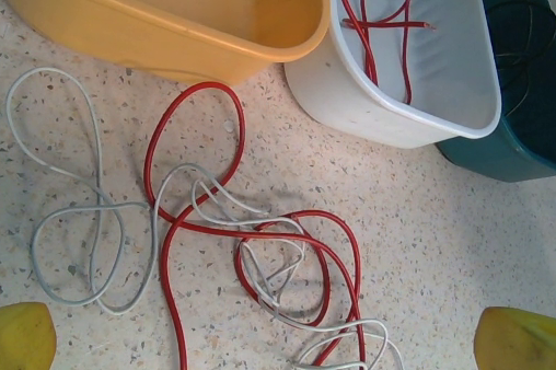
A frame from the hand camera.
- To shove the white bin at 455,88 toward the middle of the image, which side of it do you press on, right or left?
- right
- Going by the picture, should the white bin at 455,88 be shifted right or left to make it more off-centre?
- right
